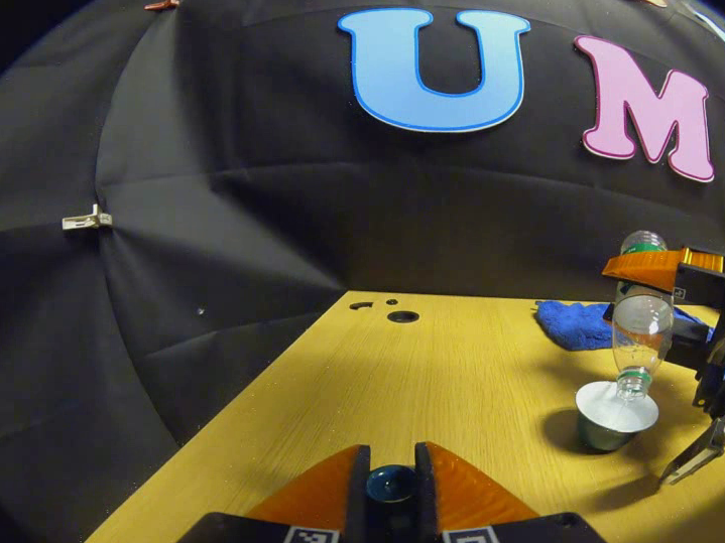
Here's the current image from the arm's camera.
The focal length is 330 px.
Question: Tell me which of the spot at (172, 268) and the spot at (549, 181) sits nearer to the lens.
a) the spot at (172, 268)
b) the spot at (549, 181)
Answer: b) the spot at (549, 181)

Question: What's the depth of the spot at (230, 217) in this frame?
a) 117.6 cm
b) 62.5 cm
Answer: b) 62.5 cm

Question: How far is the spot at (459, 447) from me, looking through this camera?
a) 22.9 cm
b) 11.9 cm
c) 44.1 cm
Answer: a) 22.9 cm

Question: If I drew a straight line from the spot at (523, 262) to the spot at (260, 196), how long would it be?
a) 53.8 cm
b) 19.5 cm
c) 32.4 cm
Answer: a) 53.8 cm

